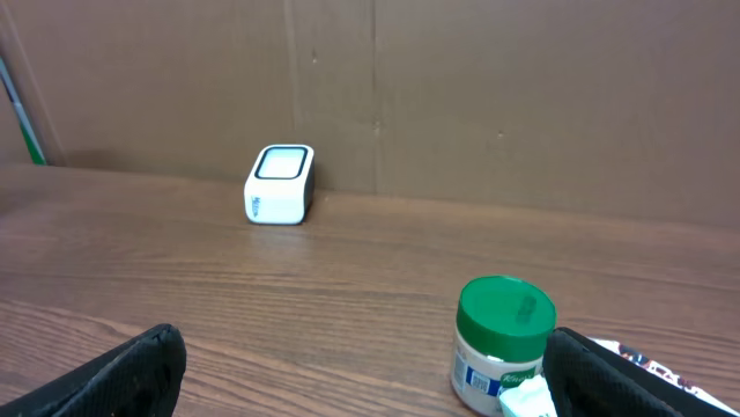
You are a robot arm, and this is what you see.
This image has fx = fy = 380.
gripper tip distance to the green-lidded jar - 7.5 inches.
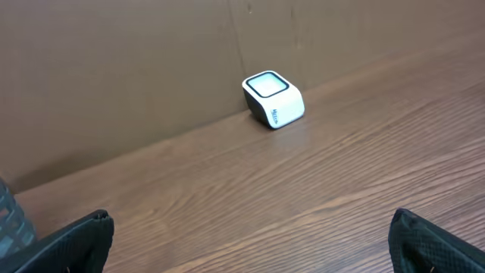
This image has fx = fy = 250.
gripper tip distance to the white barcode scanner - 16.8 inches.
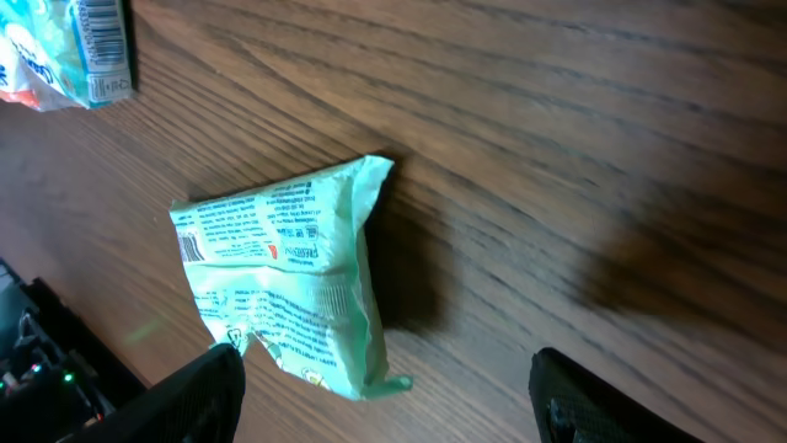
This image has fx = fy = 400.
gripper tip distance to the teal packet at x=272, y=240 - 2.3 inches.
